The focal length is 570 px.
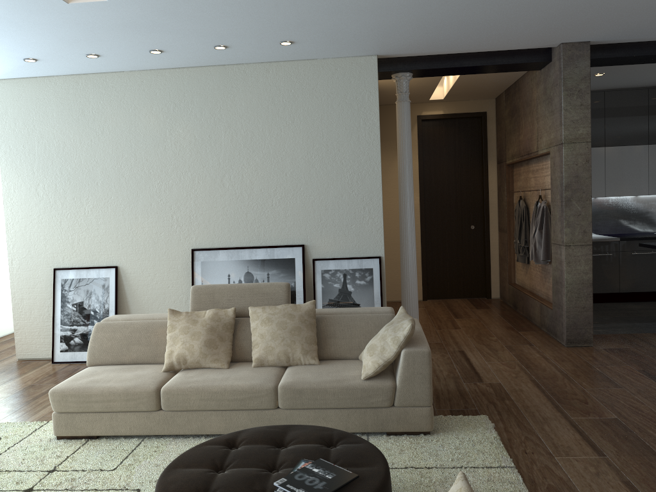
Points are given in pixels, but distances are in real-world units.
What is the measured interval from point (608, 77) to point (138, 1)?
5.94 metres

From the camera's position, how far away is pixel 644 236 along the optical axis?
26.0ft

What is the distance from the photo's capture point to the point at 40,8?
157 inches

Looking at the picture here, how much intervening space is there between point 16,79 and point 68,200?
4.50 feet

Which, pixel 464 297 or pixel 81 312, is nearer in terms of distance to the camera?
pixel 81 312

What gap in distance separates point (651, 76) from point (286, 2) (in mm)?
5524

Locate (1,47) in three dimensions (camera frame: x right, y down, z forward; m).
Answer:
(-2.79, -1.70, 4.85)

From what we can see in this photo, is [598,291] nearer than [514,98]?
No

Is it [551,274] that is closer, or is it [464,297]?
[551,274]

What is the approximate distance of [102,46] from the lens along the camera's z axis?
4959 mm

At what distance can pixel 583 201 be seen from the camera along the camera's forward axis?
560cm

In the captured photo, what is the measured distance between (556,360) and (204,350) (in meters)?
3.26

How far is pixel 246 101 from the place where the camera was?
5779 millimetres

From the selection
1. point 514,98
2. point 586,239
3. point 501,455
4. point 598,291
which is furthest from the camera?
point 598,291

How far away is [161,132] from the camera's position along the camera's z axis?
5869 millimetres

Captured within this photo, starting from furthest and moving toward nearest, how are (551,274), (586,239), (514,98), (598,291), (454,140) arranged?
(454,140) > (598,291) > (514,98) > (551,274) > (586,239)

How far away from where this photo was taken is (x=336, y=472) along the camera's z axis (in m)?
2.45

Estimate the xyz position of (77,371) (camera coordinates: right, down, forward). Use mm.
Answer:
(-2483, 1240, 5625)

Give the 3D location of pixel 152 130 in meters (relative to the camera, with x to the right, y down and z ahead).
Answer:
(-1.81, -1.20, 5.87)

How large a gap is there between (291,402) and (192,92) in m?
3.54

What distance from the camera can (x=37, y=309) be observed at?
6115 millimetres

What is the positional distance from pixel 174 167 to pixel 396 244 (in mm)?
3932

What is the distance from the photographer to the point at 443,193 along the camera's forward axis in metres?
8.66
